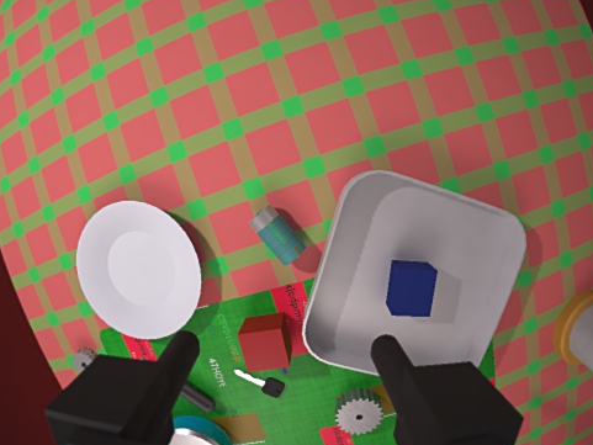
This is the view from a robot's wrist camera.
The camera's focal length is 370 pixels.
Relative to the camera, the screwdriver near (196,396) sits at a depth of 35.7 centimetres.
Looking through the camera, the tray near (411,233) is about 33.1 centimetres away.
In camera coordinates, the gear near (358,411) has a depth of 34.2 centimetres.
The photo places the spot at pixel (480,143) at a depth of 31.9 centimetres.
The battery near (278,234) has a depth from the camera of 31.6 centimetres.
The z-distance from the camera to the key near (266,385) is 36.2 centimetres.
